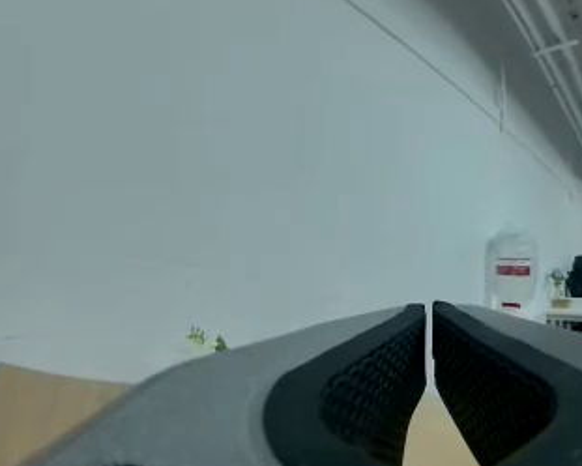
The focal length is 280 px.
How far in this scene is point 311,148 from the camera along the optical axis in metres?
0.897

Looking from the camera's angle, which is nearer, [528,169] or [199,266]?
[199,266]

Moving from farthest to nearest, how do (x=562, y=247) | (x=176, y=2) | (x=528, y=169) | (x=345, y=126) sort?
(x=562, y=247) > (x=528, y=169) > (x=345, y=126) > (x=176, y=2)

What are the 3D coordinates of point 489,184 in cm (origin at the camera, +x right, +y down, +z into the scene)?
(116.5, -25.6, 139.4)

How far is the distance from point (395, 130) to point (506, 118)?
131.7 centimetres

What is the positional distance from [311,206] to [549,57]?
7.113ft

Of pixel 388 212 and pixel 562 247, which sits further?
pixel 562 247

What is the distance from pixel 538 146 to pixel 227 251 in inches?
108.74

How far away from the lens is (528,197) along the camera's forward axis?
168.9 cm

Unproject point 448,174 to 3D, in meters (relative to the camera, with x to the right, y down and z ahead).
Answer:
(0.746, -0.266, 1.208)

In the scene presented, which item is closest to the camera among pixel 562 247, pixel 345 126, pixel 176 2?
pixel 176 2

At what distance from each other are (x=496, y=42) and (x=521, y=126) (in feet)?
2.659

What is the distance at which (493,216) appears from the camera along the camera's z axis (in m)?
1.404

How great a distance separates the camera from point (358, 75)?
0.970 metres

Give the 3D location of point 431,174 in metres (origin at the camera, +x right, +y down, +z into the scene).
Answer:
(0.618, -0.250, 1.151)

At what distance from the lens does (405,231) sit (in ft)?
3.524

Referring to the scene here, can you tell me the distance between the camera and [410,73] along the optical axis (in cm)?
109.8

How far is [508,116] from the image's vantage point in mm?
1569

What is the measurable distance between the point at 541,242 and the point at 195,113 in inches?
101.72

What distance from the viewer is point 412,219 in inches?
43.20

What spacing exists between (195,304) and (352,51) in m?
0.999

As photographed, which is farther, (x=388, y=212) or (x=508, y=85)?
(x=508, y=85)

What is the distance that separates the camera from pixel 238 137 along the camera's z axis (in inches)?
31.64
